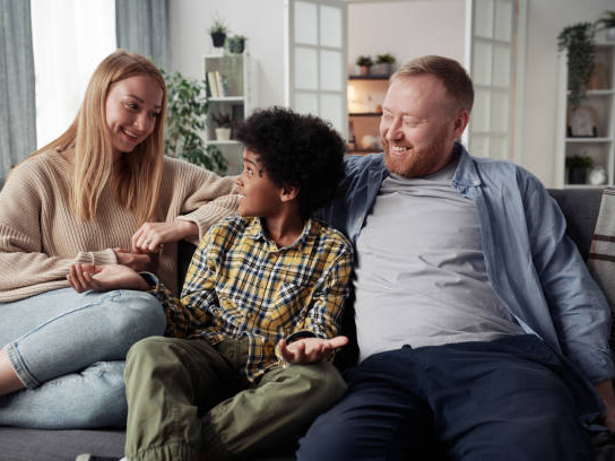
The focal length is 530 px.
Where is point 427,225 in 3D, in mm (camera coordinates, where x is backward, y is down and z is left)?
(-1401, -13, -314)

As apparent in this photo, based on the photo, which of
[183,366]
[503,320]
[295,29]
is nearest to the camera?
[183,366]

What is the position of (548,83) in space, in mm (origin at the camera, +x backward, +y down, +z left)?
(-5123, -1401, -2290)

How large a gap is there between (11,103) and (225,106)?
2.14 meters

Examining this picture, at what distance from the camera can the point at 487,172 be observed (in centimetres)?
149

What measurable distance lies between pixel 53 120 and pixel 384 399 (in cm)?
334

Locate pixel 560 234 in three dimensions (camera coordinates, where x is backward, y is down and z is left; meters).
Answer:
(-1.39, 0.01, -0.65)

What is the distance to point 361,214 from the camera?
4.82ft

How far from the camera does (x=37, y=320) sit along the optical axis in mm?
1293

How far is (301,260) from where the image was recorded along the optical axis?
1.34 metres

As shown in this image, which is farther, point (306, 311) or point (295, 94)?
point (295, 94)

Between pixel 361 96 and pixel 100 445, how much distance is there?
590 cm

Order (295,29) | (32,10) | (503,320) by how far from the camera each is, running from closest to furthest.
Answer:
(503,320) < (32,10) < (295,29)

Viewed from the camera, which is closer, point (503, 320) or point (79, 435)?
point (79, 435)

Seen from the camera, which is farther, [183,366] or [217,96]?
[217,96]

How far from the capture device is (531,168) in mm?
5245

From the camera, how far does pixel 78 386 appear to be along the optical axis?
3.73 feet

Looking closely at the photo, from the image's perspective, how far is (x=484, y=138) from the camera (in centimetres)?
422

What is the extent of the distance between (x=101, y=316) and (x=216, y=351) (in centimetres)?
28

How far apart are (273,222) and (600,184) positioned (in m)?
4.42

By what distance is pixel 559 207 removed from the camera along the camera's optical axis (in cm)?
151

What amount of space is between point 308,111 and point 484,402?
3.47 metres

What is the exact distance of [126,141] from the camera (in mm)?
1551
